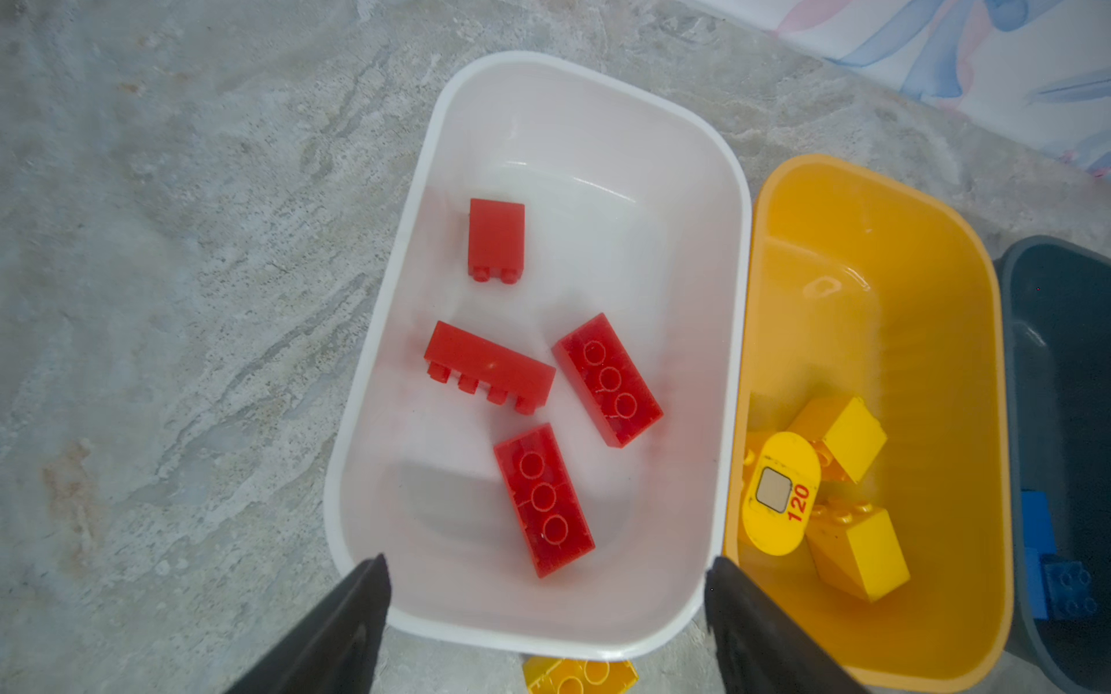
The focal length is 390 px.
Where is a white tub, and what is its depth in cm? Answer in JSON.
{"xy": [528, 56], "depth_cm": 19.0}
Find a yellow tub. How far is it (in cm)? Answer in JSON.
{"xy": [871, 336], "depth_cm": 28.0}
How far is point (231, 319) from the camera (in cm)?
20.5
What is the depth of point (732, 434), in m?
0.18
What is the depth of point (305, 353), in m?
0.21
